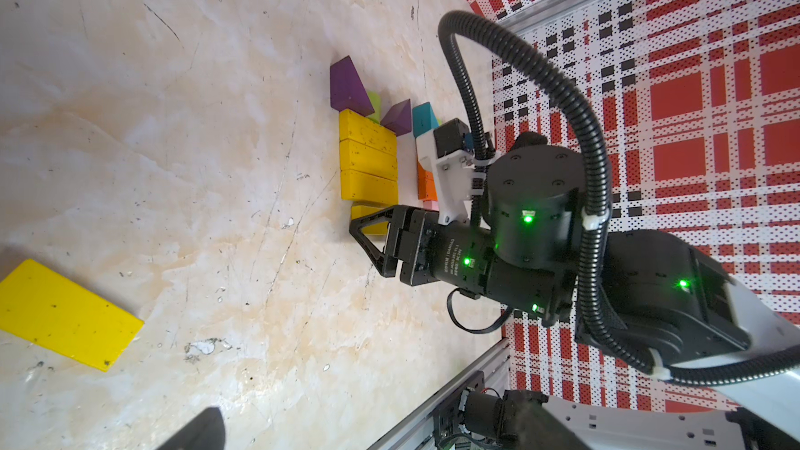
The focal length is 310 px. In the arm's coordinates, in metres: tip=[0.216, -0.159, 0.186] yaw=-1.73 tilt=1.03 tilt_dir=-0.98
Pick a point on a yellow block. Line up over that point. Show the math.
Yellow block: pixel (37, 306)
Where the gripper would land: (172, 359)
Gap right in the image ≈ -0.066 m
Gap up in the image ≈ 0.034 m
Image right, in the arm's axes = (cos(yaw), sin(yaw)) = (cos(-1.73), sin(-1.73)) = (-0.159, -0.987)
Image up, in the arm's axes = (-sin(yaw), cos(yaw)) = (0.987, -0.159)
Move = gap right × image right + gap up × image up = -0.066 × (-0.159, -0.987) + 0.034 × (0.987, -0.159) = (0.044, 0.060) m
New position = tip + move = (0.216, -0.159) + (0.044, 0.060) = (0.260, -0.099) m
Length of the move = √(0.044² + 0.060²) = 0.074 m
Lined up before moving (within 0.02 m)? 0.074 ≥ 0.02, so no
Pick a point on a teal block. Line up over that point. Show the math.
Teal block: pixel (422, 114)
Where the gripper would land: (172, 359)
Gap right in the image ≈ 0.282 m
Gap up in the image ≈ 0.284 m
Image right, in the arm's axes = (cos(yaw), sin(yaw)) = (cos(-1.73), sin(-1.73)) = (-0.159, -0.987)
Image up, in the arm's axes = (-sin(yaw), cos(yaw)) = (0.987, -0.159)
Move = gap right × image right + gap up × image up = 0.282 × (-0.159, -0.987) + 0.284 × (0.987, -0.159) = (0.235, -0.323) m
New position = tip + move = (0.216, -0.159) + (0.235, -0.323) = (0.451, -0.482) m
Length of the move = √(0.235² + (-0.323)²) = 0.399 m
Lined up before moving (within 0.02 m)? 0.399 ≥ 0.02, so no
